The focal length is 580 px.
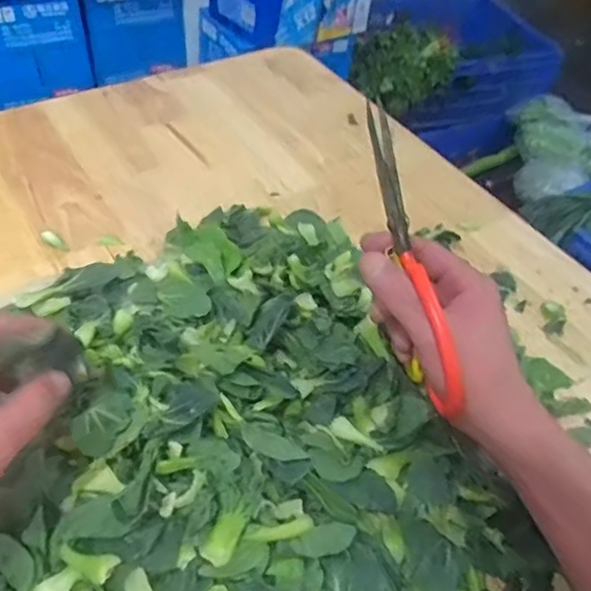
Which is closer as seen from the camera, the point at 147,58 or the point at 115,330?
the point at 115,330

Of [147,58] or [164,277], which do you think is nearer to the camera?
[164,277]

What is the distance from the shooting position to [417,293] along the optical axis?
34.6 cm

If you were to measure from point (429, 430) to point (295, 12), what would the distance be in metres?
1.067

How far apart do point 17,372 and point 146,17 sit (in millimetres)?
1218

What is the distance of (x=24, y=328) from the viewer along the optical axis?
0.311 meters

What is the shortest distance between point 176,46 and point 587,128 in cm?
110.4

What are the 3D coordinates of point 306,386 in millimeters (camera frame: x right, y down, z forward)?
(8, 64, 410)

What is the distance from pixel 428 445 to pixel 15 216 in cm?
45.9

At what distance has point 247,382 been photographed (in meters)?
0.385

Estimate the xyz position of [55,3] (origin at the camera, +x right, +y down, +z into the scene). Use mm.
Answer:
(-499, -609, 1210)

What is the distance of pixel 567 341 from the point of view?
0.541 m

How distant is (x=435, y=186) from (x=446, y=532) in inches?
16.68

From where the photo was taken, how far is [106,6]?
1.253 m

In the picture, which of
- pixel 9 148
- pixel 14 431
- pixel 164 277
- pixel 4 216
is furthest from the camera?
pixel 9 148

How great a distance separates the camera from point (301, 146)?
2.305ft

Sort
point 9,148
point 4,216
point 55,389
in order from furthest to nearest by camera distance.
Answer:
point 9,148 → point 4,216 → point 55,389

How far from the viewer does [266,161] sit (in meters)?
0.679

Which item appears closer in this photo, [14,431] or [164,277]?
[14,431]

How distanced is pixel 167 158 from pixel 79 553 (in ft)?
1.526

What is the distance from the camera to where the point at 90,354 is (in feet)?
1.376

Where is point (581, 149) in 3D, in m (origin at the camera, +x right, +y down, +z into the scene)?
(0.771, -0.394, 1.568)

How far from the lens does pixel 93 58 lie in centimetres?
132.3
